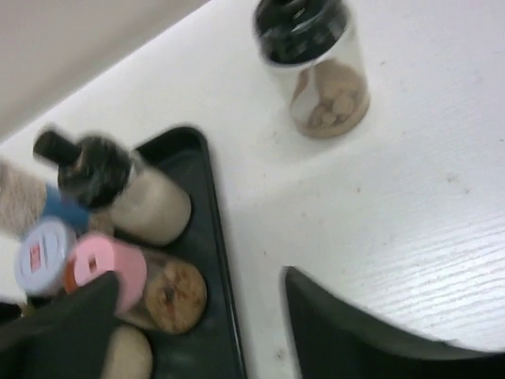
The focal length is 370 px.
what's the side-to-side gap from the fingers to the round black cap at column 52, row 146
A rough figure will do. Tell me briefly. From here, 0.10m left.
